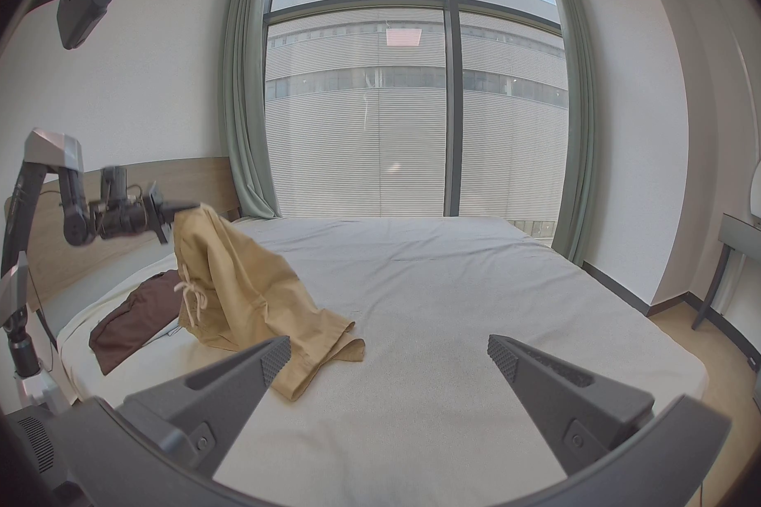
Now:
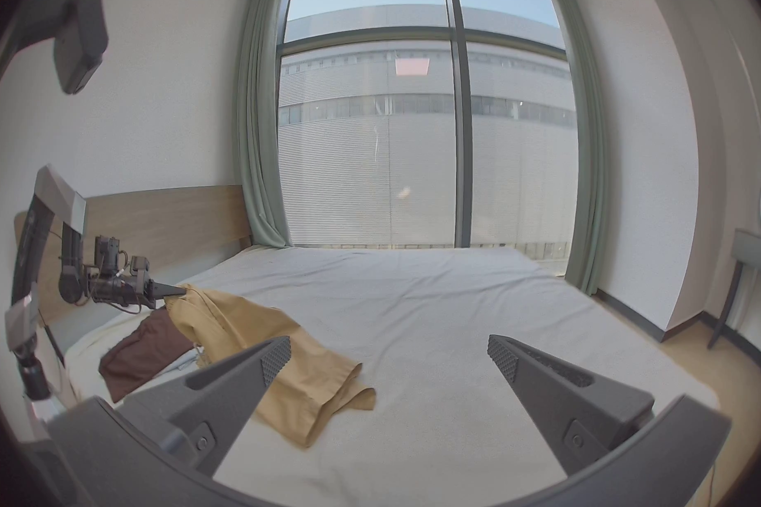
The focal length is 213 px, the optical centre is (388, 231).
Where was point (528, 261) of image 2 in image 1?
[516, 230]
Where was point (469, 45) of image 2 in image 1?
[463, 17]
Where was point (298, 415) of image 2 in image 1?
[290, 369]
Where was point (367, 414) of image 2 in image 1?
[356, 365]
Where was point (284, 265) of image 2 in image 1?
[273, 235]
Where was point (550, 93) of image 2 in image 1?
[543, 71]
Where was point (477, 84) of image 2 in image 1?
[470, 59]
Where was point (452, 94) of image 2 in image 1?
[444, 68]
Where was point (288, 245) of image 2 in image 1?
[277, 215]
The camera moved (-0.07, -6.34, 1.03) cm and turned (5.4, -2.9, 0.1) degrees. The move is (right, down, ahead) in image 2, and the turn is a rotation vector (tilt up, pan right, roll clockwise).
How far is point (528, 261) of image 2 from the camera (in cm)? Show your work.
Match in image 1: (516, 230)
Lens distortion: too large to triangulate
Estimated depth ≈ 110.0 cm
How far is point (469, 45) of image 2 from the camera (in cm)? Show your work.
Match in image 1: (463, 17)
Lens distortion: too large to triangulate
Estimated depth ≈ 123.5 cm
